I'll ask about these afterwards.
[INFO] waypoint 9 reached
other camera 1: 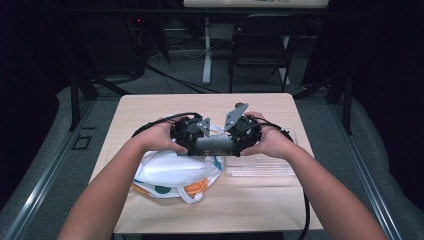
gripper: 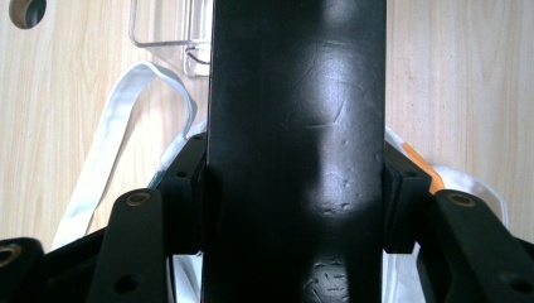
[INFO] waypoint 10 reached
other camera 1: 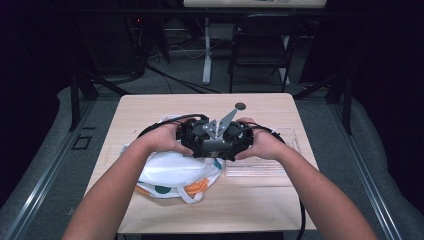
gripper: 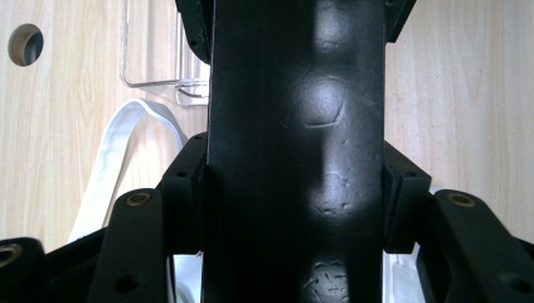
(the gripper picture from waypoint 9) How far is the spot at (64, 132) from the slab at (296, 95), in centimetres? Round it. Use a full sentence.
A string stretched from the spot at (64, 132) to the slab at (296, 95) would measure 30 cm.

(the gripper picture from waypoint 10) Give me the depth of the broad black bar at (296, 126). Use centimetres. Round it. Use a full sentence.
The broad black bar at (296, 126) sits 8 cm from the camera.

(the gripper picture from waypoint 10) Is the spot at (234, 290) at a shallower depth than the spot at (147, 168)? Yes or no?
Yes.

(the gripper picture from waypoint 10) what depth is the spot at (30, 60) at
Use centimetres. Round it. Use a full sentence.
The camera sees the spot at (30, 60) at a depth of 32 cm.

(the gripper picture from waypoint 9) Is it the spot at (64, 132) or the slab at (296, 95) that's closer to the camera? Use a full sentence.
Of the spot at (64, 132) and the slab at (296, 95), the lower depth value goes to the slab at (296, 95).

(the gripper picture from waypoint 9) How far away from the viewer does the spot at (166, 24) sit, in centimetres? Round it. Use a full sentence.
The spot at (166, 24) lies at roughly 27 cm from the camera.

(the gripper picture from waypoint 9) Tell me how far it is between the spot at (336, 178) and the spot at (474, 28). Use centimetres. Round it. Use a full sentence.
distance from the spot at (336, 178) to the spot at (474, 28) is roughly 23 cm

